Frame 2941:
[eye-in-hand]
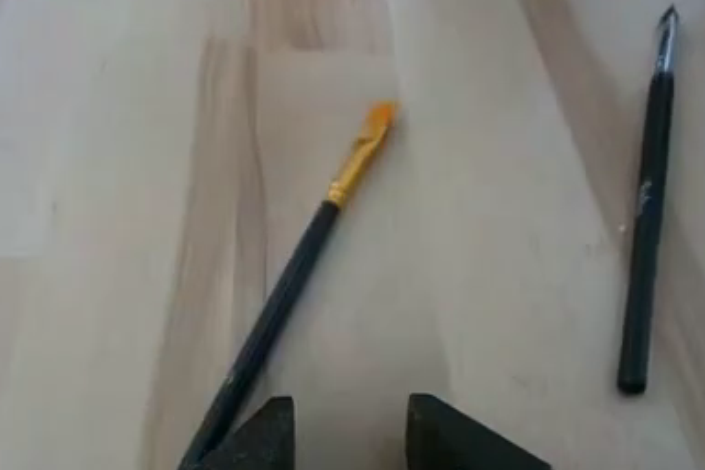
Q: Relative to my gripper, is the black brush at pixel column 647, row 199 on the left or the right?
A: right
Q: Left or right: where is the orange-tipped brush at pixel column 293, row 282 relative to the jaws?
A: left
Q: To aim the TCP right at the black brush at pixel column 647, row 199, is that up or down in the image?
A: up
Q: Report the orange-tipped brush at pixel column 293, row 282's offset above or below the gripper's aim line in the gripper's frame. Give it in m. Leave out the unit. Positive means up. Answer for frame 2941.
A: +0.018
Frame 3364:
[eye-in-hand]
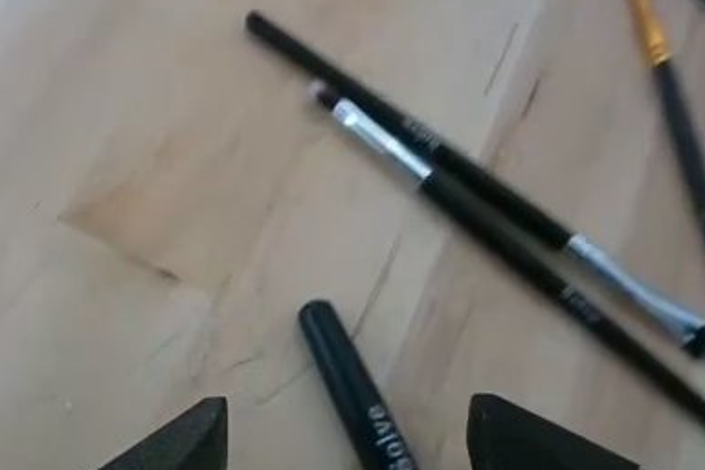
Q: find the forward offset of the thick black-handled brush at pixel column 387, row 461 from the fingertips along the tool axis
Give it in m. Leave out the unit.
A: 0.016
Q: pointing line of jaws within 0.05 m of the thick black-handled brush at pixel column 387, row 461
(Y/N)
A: Y
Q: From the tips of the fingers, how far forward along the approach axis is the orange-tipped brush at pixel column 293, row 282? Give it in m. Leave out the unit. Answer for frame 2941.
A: 0.027
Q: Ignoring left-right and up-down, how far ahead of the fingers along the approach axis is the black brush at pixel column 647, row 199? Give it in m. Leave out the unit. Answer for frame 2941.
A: 0.048
